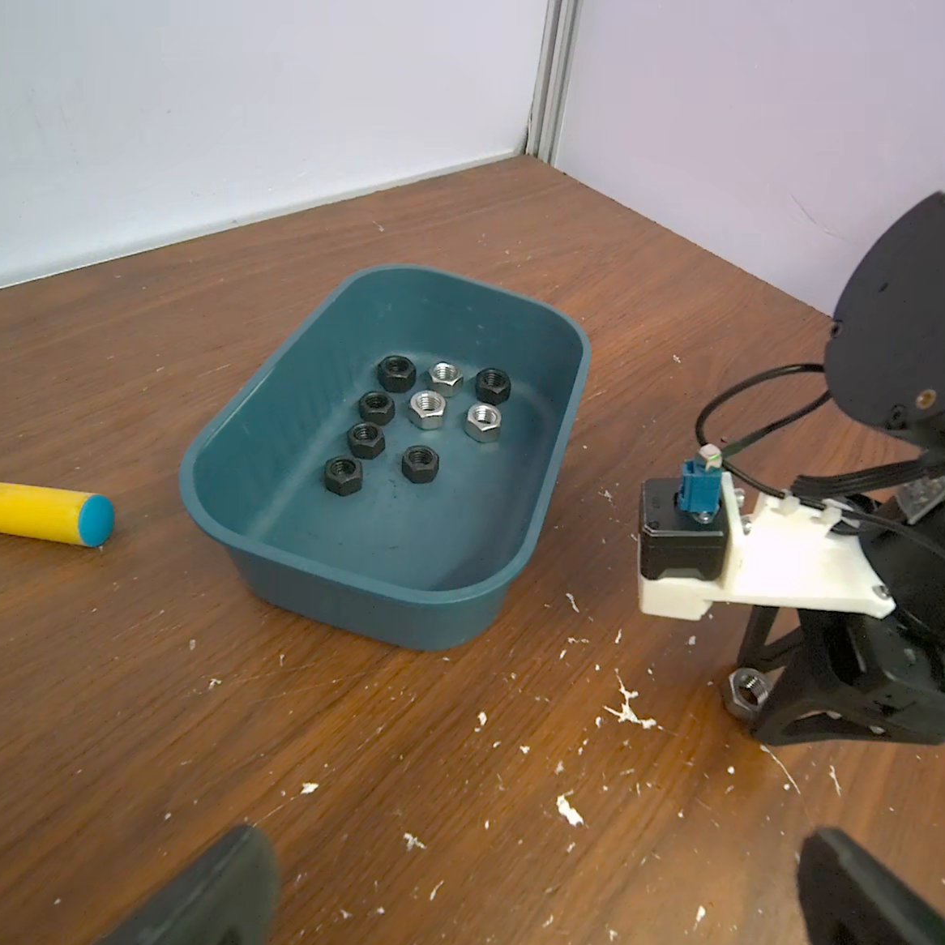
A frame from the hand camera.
Query: Give the horizontal offset in the image from the fingertips to the silver nut near <481, 423>. I need it in mm.
Result: left 32
Query: Is the black nut near <422, 460> on the gripper's line, within 45 millimeters?
Result: No
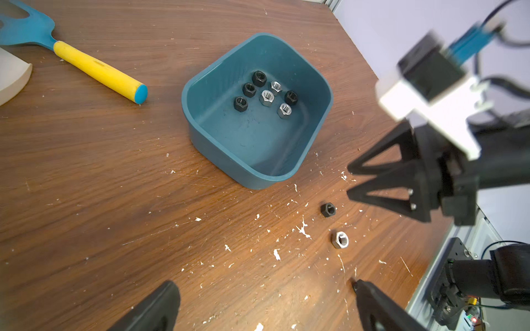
Query: Give the horizontal offset in the image from the fingertips to the black nut near <258, 76>. I need it in mm.
Result: left 13
Query: Is the silver nut near <265, 97> on the gripper's line, within 40 millimeters?
Result: No
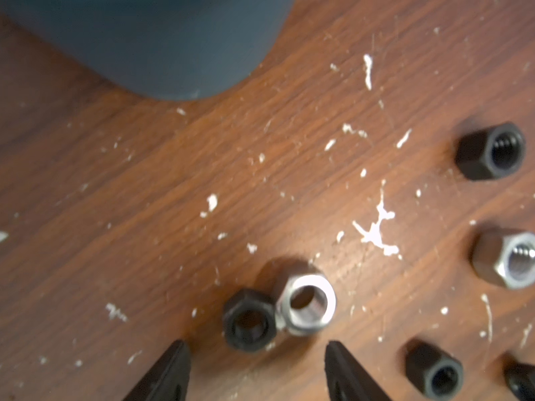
Query: Give the horizontal offset in the image from the fingertips to the silver nut near <509, 254>. I need it in mm.
Result: right 121
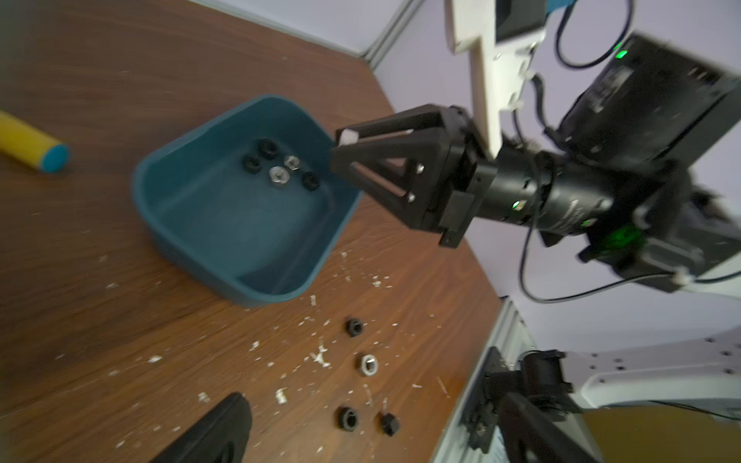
Query: Give the horizontal offset in the image from the fingertips to the black nut near <353, 325>. I need it in mm.
Result: left 23
